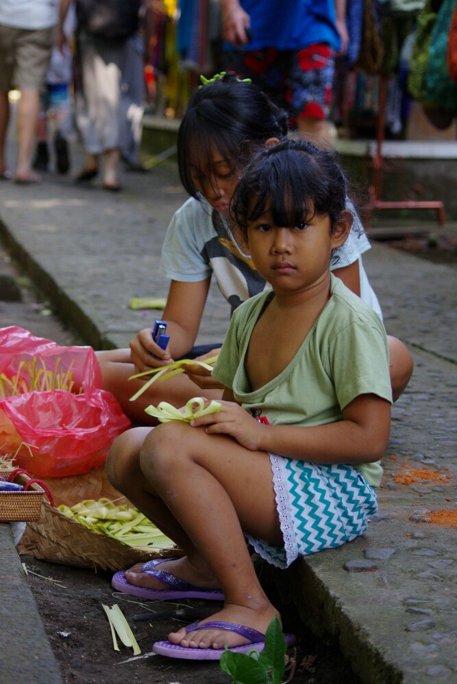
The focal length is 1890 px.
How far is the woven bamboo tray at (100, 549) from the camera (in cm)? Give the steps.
Edges: (24, 529), (178, 552)
Physical size ~ 35.2 cm
Apparent size = sqrt((178 - 24)**2 + (552 - 529)**2) = 156 px
Distance = focal length * physical size / apparent size = 1890 * 35.2 / 156 = 426.5 cm
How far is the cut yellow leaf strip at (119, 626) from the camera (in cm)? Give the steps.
Edges: (113, 604), (136, 655)
Physical size ~ 11.2 cm
Apparent size = sqrt((136 - 113)**2 + (655 - 604)**2) = 56 px
Distance = focal length * physical size / apparent size = 1890 * 11.2 / 56 = 378.0 cm
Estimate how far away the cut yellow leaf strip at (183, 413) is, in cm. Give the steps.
Edges: (148, 415), (221, 405)
Physical size ~ 14.4 cm
Apparent size = sqrt((221 - 148)**2 + (415 - 405)**2) = 74 px
Distance = focal length * physical size / apparent size = 1890 * 14.4 / 74 = 367.8 cm
